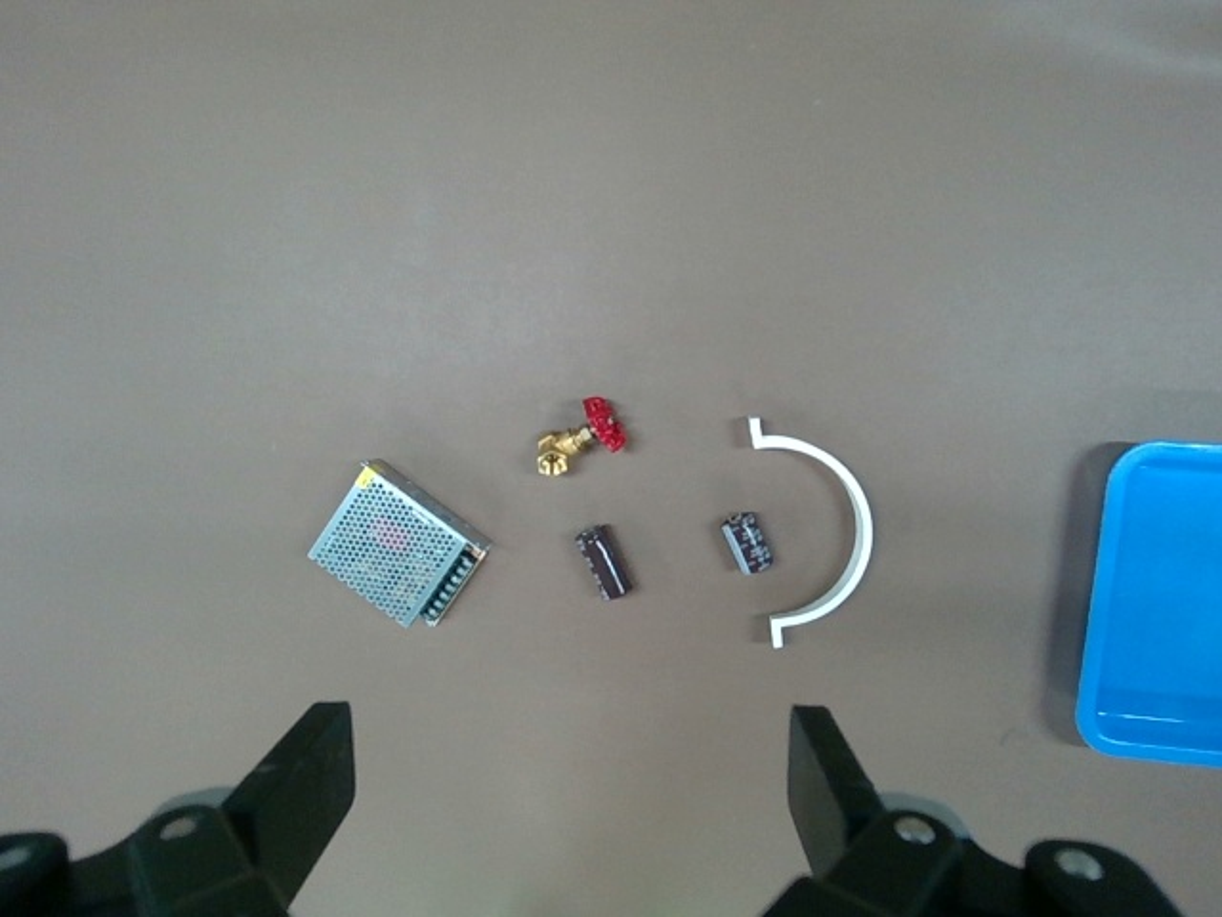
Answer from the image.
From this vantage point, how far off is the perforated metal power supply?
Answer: ~644 mm.
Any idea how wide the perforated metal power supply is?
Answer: ~126 mm.
